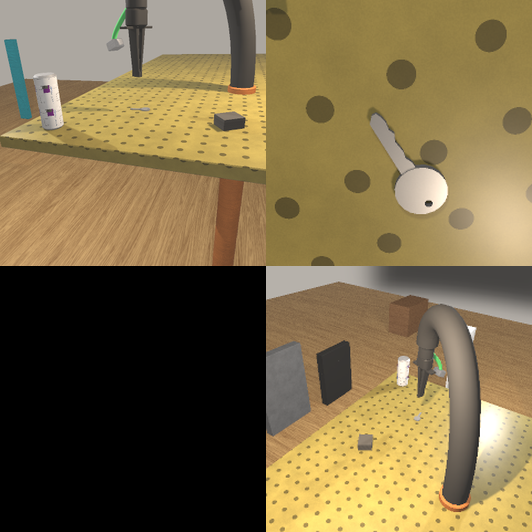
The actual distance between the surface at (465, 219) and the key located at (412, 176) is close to 3.9 cm.
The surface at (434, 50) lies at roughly 16.5 cm from the camera.
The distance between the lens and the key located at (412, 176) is 18.1 cm.
